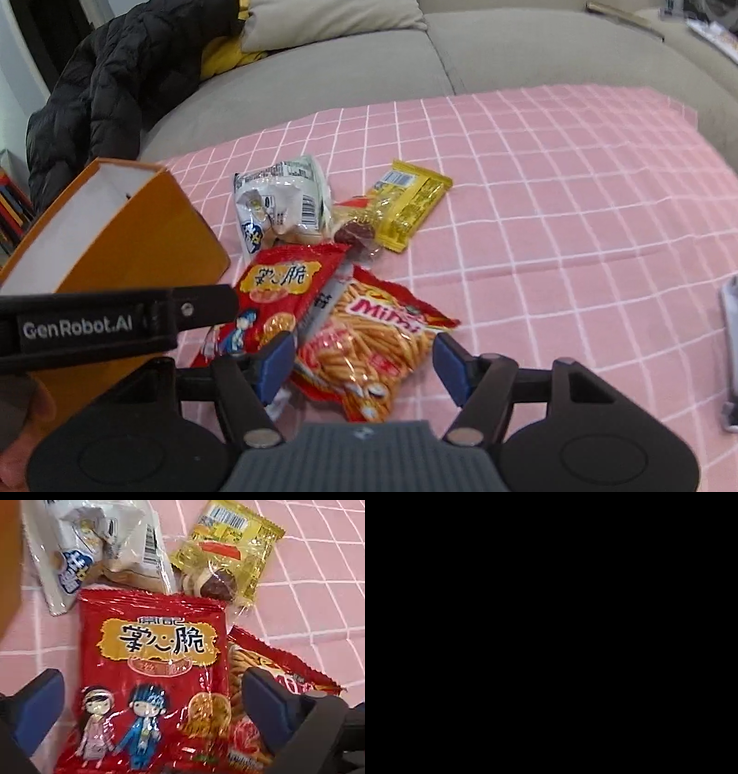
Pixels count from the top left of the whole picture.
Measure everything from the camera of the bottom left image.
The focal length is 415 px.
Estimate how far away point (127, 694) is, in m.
0.199
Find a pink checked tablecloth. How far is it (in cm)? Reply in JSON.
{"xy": [346, 517], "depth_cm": 40.1}
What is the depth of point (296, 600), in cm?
31.2
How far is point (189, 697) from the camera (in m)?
0.200
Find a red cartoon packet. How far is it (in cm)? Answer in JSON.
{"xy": [151, 679], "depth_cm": 20.6}
